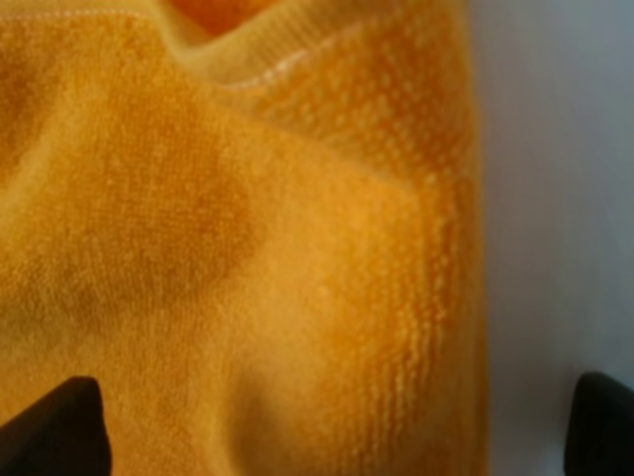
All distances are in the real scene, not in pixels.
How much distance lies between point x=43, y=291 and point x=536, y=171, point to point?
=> 11.3 centimeters.
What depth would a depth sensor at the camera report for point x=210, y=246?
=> 13.2 centimeters.
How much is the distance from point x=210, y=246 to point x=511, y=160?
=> 6.5 centimeters.
